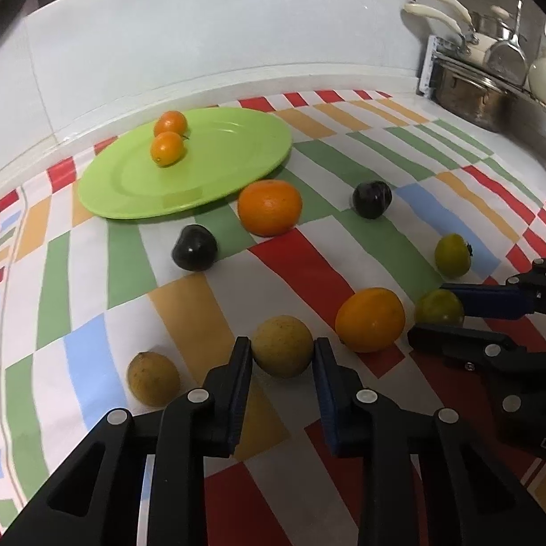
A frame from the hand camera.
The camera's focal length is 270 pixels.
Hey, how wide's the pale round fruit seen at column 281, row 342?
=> Best guess: 0.026 metres.
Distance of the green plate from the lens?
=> The depth is 0.251 metres.
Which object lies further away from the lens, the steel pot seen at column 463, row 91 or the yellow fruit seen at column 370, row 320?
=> The steel pot is further away.
